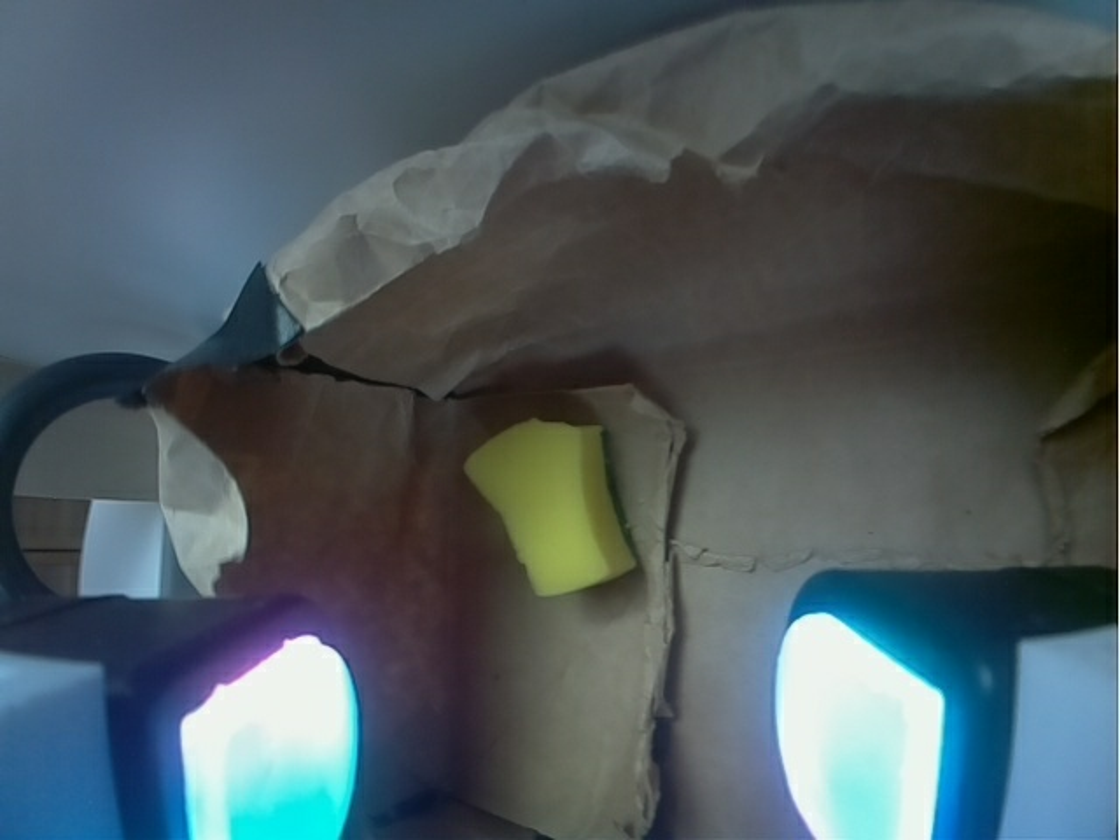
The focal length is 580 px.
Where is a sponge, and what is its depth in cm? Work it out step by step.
Location: (538, 471)
Opposite edges: (526, 423), (569, 593)
Span in pixels = sqrt((569 - 526)**2 + (593 - 423)**2) = 175 px
Physical span ~ 5.9 cm
Distance = focal length * physical span / span in pixels = 580 * 5.9 / 175 = 19.6 cm
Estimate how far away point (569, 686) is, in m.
0.209
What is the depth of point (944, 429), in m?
0.171
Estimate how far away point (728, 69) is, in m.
0.087
